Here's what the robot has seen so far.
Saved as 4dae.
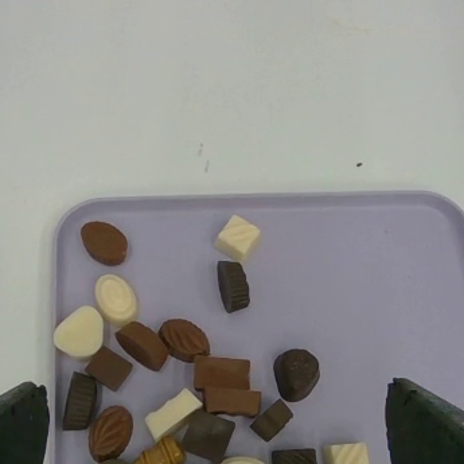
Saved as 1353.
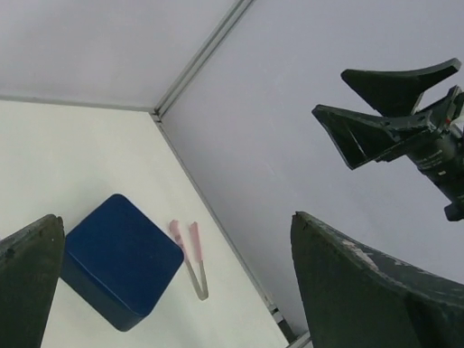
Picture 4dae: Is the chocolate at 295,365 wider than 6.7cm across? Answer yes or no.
No.
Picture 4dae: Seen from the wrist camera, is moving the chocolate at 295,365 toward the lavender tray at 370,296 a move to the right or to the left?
right
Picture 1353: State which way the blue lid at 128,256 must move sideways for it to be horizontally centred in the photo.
right
